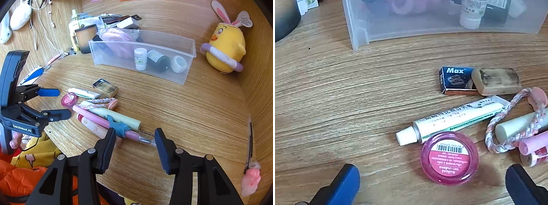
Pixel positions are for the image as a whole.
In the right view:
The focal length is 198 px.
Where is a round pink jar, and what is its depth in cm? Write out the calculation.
Location: (449, 158)
Edge pixels: (420, 158), (478, 158)
Apparent span = 478 − 420 = 58 px
Real span ≈ 3.6 cm
Depth = focal length × real span / apparent span = 198 × 3.6 / 58 = 12.3 cm
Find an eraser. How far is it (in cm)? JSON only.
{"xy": [496, 80], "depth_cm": 15.1}
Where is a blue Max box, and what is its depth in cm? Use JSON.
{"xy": [454, 74], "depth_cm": 16.6}
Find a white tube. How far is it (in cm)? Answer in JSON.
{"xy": [458, 120], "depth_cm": 13.2}
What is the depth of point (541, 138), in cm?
12.0
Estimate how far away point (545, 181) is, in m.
0.120
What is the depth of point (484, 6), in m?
0.193
